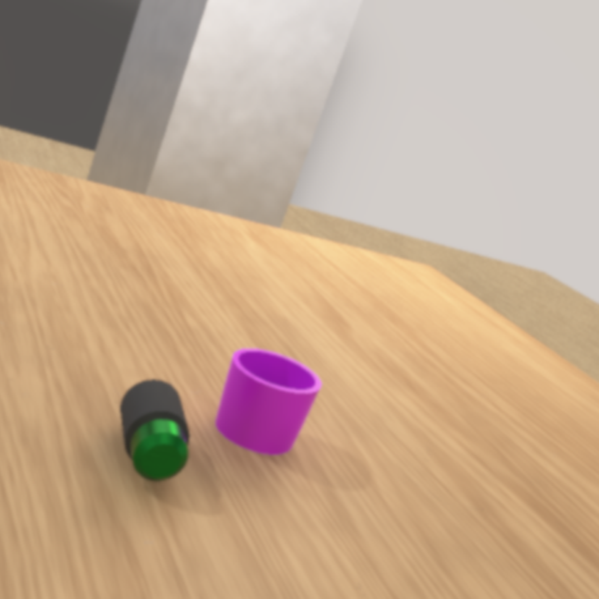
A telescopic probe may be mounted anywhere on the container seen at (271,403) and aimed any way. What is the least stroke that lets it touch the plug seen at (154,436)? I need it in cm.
2.3cm.
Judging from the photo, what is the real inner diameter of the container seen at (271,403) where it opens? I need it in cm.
3.3cm.
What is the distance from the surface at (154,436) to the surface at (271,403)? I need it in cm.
6.0cm.
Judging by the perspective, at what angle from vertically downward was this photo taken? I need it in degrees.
75 degrees.
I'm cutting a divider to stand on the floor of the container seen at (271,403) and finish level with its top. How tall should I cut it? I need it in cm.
2.6cm.
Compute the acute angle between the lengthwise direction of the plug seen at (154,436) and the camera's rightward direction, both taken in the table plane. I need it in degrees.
74 degrees.
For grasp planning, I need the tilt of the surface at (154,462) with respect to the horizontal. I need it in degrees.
90 degrees.
